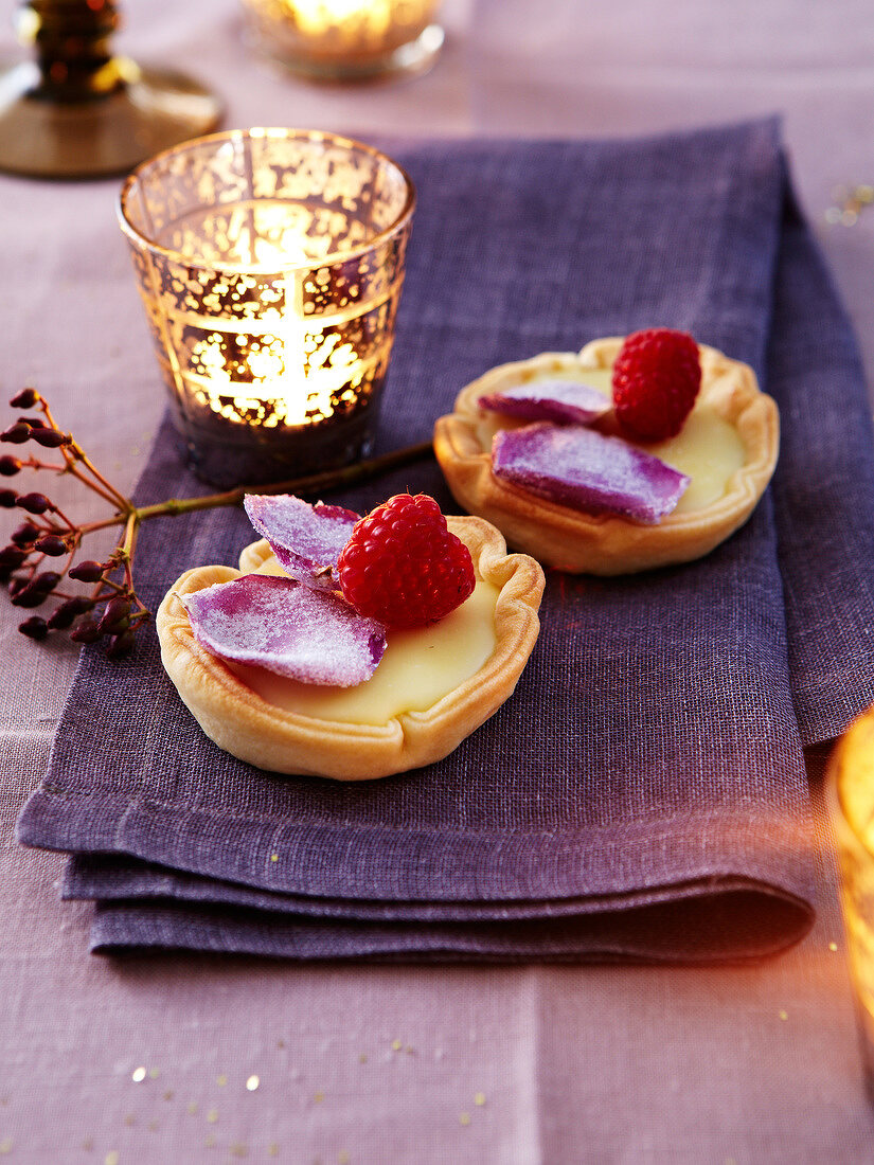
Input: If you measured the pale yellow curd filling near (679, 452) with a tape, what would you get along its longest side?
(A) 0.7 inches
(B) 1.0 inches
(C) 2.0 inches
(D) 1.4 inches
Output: C
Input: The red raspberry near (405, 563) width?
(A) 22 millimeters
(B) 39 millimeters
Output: A
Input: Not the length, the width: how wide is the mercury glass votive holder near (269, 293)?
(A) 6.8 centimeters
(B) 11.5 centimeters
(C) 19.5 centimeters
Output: A
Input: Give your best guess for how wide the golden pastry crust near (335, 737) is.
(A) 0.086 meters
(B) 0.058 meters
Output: B
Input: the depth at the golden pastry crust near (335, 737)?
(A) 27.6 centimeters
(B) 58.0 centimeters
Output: A
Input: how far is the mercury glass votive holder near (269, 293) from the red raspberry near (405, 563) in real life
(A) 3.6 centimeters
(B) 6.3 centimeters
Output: B
